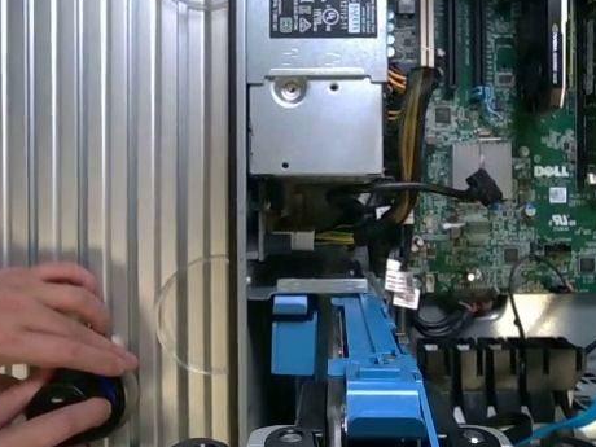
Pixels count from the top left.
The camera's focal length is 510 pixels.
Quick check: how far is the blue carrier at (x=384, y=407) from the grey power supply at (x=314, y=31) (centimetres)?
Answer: About 18.0 cm
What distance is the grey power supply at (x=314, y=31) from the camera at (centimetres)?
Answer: About 23.6 cm
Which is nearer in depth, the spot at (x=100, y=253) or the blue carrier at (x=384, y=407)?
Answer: The blue carrier at (x=384, y=407)
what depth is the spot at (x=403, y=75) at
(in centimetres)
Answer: About 35.0 cm
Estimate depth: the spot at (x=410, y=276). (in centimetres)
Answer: About 32.4 cm
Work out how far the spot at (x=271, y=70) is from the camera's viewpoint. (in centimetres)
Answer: About 23.9 cm
